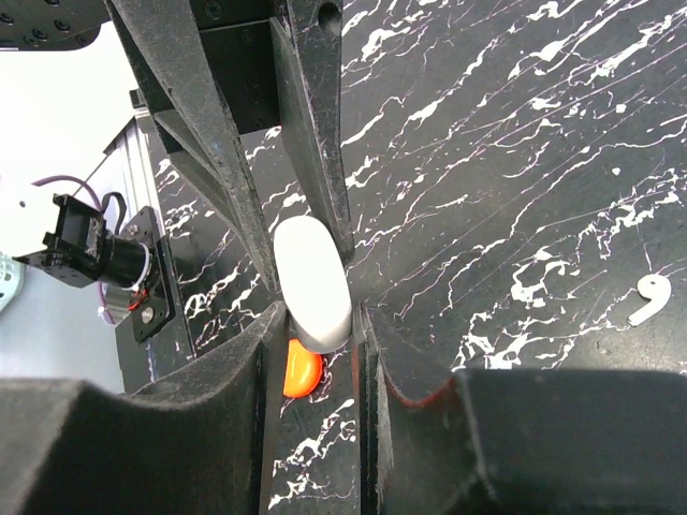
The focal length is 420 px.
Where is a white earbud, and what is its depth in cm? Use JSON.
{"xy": [655, 287], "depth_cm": 24.9}
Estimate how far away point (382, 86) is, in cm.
42.7
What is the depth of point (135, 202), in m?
0.64
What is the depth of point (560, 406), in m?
0.03
